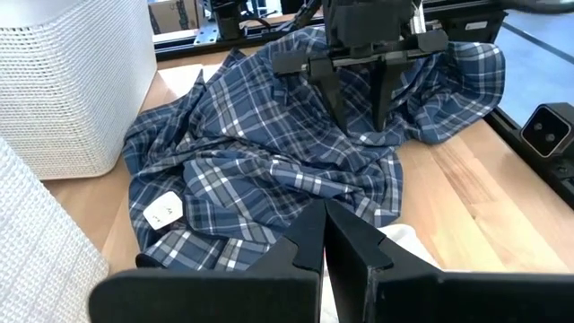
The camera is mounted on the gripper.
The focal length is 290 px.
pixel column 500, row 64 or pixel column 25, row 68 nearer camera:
pixel column 25, row 68
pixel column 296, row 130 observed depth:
32 centimeters
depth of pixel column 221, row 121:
33 centimeters
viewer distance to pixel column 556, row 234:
27 centimeters
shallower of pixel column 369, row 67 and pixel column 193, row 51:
pixel column 369, row 67
